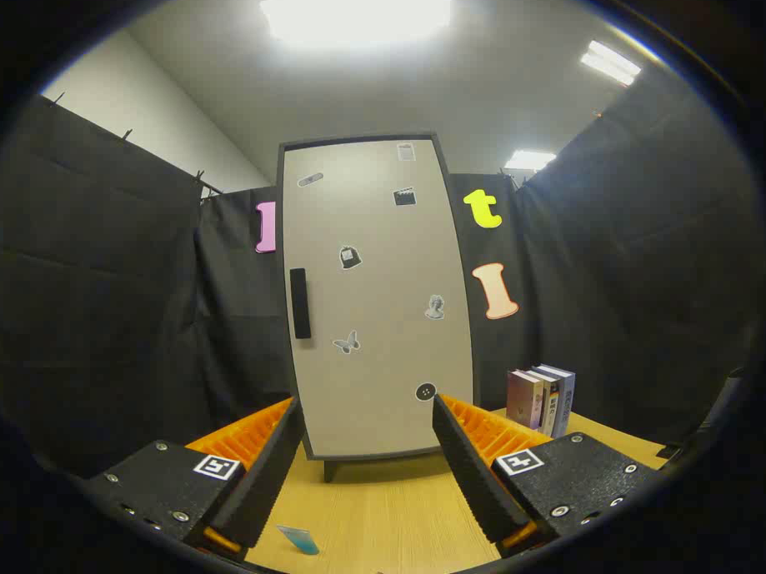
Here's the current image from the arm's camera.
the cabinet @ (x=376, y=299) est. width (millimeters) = 340
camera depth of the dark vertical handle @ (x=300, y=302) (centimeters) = 49.8
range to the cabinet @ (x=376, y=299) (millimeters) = 517
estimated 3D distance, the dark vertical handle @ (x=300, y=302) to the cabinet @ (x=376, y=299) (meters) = 0.143
